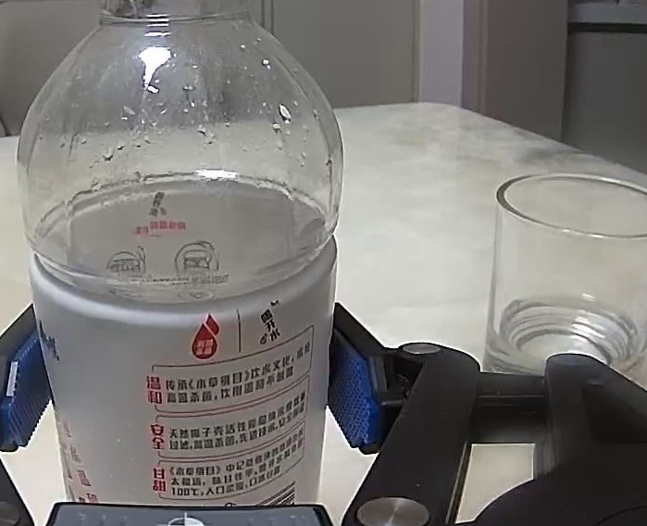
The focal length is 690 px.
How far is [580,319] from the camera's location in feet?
0.76

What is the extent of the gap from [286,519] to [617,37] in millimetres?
1940

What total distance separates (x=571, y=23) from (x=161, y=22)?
69.28 inches

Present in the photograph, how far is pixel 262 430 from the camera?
11.7cm

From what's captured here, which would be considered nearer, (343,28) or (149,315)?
(149,315)

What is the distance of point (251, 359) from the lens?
11.0cm

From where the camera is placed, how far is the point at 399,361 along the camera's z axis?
0.367 ft

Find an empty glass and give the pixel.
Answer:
[579, 277]

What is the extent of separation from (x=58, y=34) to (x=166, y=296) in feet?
3.90

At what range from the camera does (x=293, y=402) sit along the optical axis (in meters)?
0.12

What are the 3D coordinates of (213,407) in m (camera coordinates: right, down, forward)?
(-0.017, 0.023, 0.110)

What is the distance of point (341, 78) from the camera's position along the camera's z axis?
1565 millimetres

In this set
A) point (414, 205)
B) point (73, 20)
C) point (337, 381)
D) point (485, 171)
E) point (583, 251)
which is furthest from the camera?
point (73, 20)

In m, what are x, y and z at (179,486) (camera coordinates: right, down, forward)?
(-0.023, 0.039, 0.115)

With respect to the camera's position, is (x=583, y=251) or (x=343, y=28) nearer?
(x=583, y=251)

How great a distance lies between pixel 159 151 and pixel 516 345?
18.6cm

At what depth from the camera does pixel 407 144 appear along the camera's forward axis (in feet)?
2.15

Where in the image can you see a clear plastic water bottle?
(181,193)

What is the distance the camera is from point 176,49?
0.10 m
